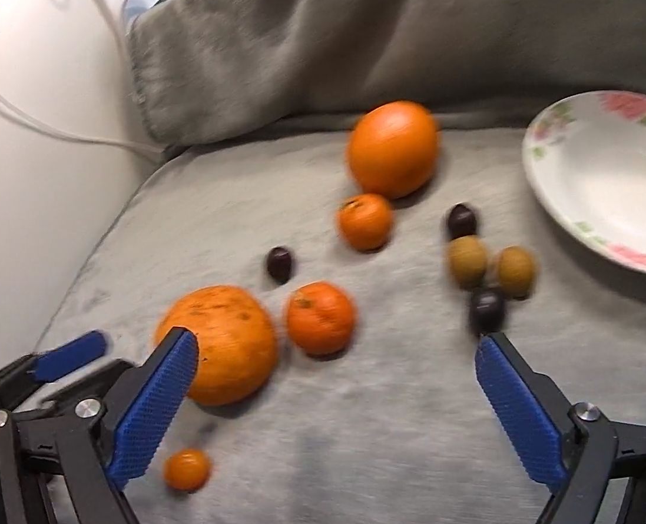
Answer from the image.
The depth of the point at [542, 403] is 7 centimetres.
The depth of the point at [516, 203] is 21 centimetres.
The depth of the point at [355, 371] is 19 centimetres.
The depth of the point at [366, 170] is 23 centimetres.
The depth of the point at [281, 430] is 18 centimetres.
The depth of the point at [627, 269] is 15 centimetres.
